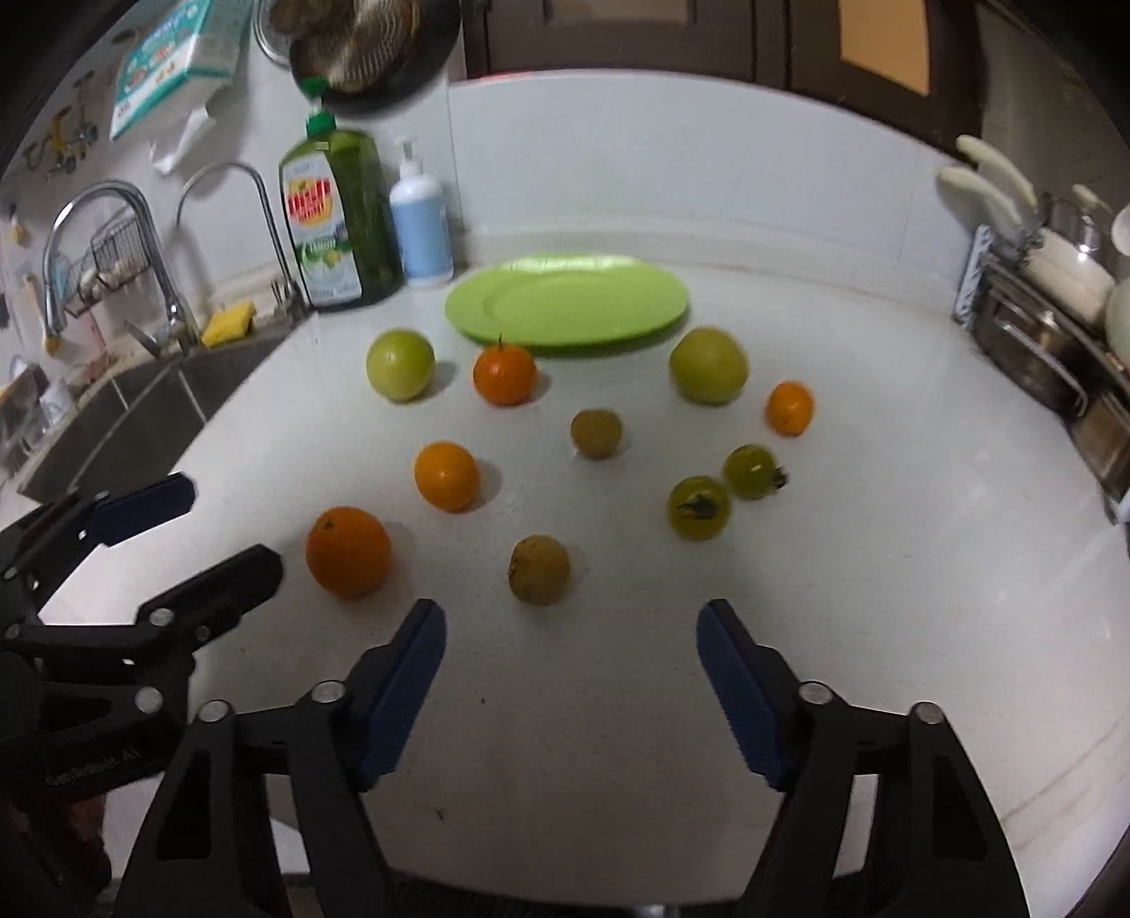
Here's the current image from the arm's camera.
If this photo were printed across a two-page spread, which page would the large orange at x=348, y=549 be on, left or right? Left
If the large orange at x=348, y=549 were spun around to face directly toward the brown fruit at x=539, y=569, which side of the picture would it be facing, left or right? Right
